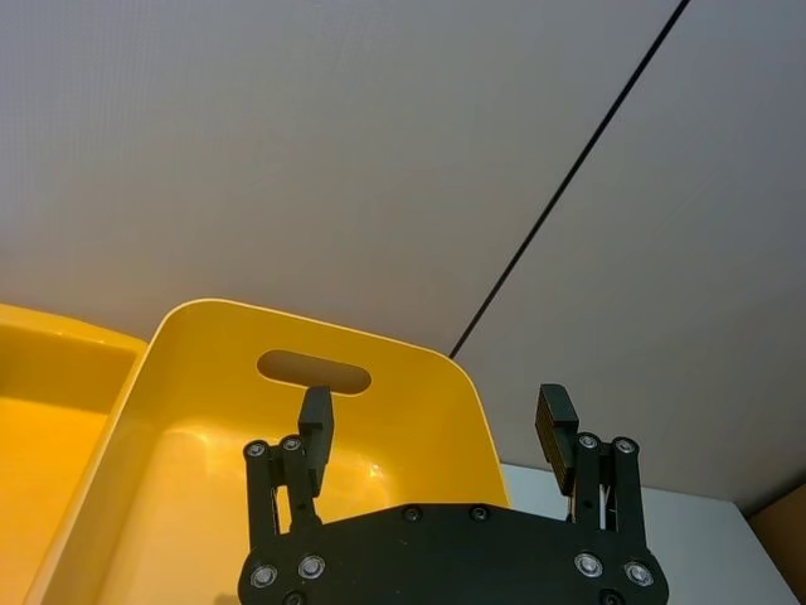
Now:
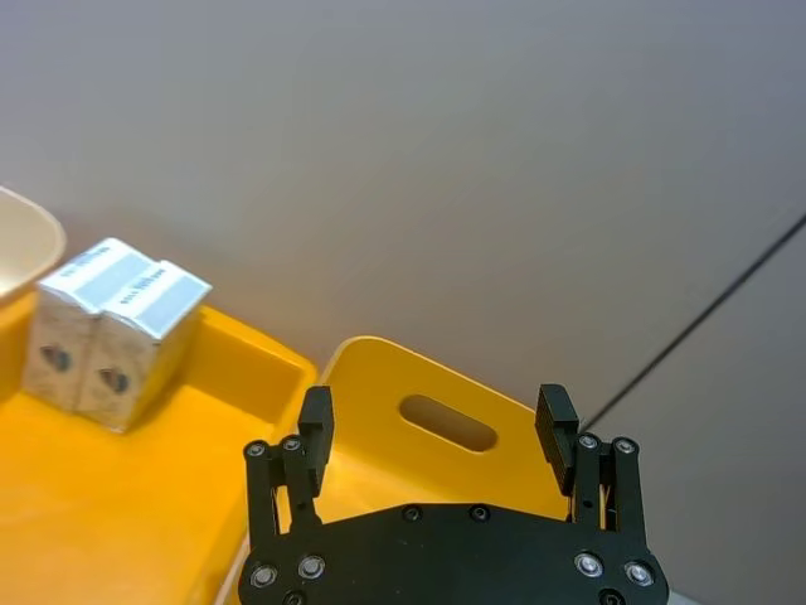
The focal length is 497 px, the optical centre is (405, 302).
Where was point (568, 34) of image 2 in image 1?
out of view
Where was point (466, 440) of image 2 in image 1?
[335, 385]
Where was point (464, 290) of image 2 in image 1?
[293, 230]
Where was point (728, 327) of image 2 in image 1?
[567, 224]
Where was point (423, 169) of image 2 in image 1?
[206, 96]
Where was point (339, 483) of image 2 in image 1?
[212, 458]
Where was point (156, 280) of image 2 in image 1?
out of view
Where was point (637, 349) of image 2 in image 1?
[487, 262]
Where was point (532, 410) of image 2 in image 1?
[396, 342]
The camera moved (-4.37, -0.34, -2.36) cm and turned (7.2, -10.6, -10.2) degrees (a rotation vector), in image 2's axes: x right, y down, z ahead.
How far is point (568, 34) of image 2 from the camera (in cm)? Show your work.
Same point in image 1: out of view, so can't triangulate
Estimated depth ~ 23.6 cm
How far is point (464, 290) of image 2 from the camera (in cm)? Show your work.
Same point in image 1: (293, 230)
Lens distortion: small
Without the rotation = (293, 230) rotated by (-7.2, 10.6, 10.2) degrees = (396, 284)
Shift in x = 396 - 464 = -68 px
Pixels from centre = 396 - 405 = -9 px
Depth = (focal length * move right - pixels from centre * move ahead) / shift = (497 * (-4.37) - (-9) * (-2.36)) / (-68) = (-2171.89 - 21.24) / (-68) = -2193.13 / (-68) = 32.3 cm
